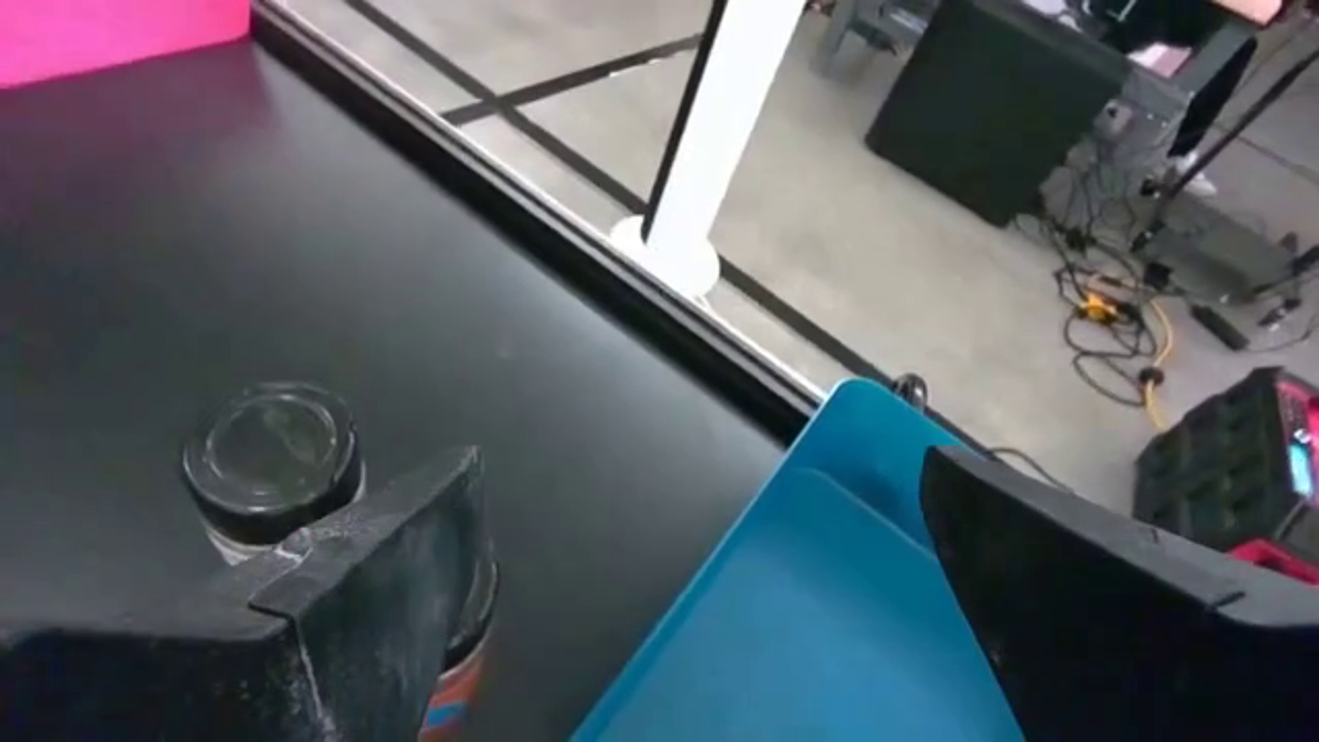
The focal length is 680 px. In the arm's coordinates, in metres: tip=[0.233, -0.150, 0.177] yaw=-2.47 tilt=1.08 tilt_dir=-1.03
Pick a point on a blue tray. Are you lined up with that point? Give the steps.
Blue tray: pixel (813, 646)
Going straight down, the gripper lands at: (558, 738)
Error right in the image ≈ 0.110 m
Error up in the image ≈ 0.044 m
Image right, in the arm's axes = (cos(yaw), sin(yaw)) = (cos(-2.47), sin(-2.47)) = (-0.783, -0.622)
Image up, in the arm's axes = (-sin(yaw), cos(yaw)) = (0.622, -0.783)
Move = error right × image right + error up × image up = 0.110 × (-0.783, -0.622) + 0.044 × (0.622, -0.783) = (-0.059, -0.103) m
Goal = tip + move = (0.233, -0.150) + (-0.059, -0.103) = (0.174, -0.253) m
Distance to move = √((-0.059)² + (-0.103)²) = 0.119 m
Lined up (within 0.02 m)? 0.119 ≥ 0.02, so no
